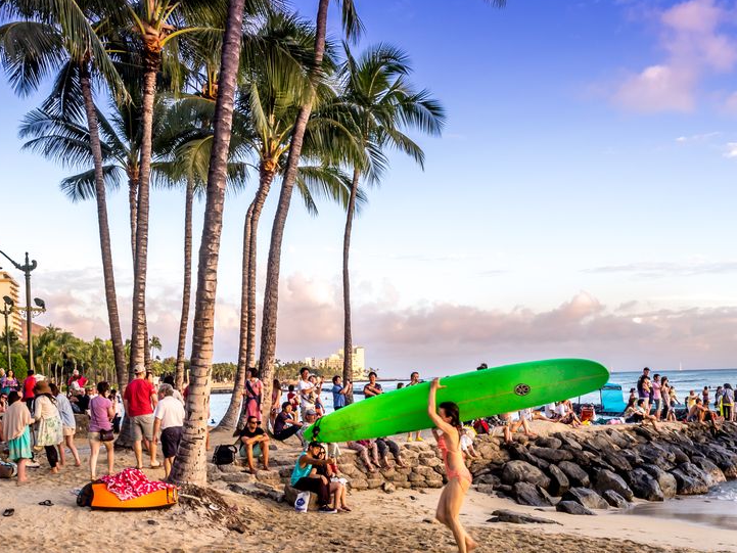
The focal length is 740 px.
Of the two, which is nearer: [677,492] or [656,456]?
[677,492]

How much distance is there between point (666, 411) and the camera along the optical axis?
26.5 metres

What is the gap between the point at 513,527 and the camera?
1046 centimetres

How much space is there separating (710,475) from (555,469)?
5.68 metres

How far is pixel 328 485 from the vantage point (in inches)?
430

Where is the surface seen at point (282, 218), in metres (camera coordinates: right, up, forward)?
(-2.06, 1.40, 17.81)

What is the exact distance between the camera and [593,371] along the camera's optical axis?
1219cm

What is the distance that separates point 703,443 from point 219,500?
1885cm

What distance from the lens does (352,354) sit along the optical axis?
2520 centimetres

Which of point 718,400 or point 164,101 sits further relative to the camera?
point 718,400

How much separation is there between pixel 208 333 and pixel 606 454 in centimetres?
1223

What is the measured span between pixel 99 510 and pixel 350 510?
3.97 meters

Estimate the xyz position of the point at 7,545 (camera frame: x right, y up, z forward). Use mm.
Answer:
(-3572, -2664, 7472)

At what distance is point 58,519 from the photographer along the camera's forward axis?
8.29 metres

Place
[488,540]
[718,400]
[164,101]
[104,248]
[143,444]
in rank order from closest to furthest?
[488,540]
[143,444]
[104,248]
[164,101]
[718,400]

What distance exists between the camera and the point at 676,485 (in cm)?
1676

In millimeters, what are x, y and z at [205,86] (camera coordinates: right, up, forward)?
(-4729, 5547, 21651)

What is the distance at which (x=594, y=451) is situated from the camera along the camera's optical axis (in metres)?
18.9

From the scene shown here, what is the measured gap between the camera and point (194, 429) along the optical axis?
9516 millimetres

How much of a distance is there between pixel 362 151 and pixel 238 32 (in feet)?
37.3

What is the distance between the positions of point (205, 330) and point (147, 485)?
212cm

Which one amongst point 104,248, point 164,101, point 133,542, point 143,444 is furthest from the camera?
point 164,101

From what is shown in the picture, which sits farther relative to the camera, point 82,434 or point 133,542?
point 82,434
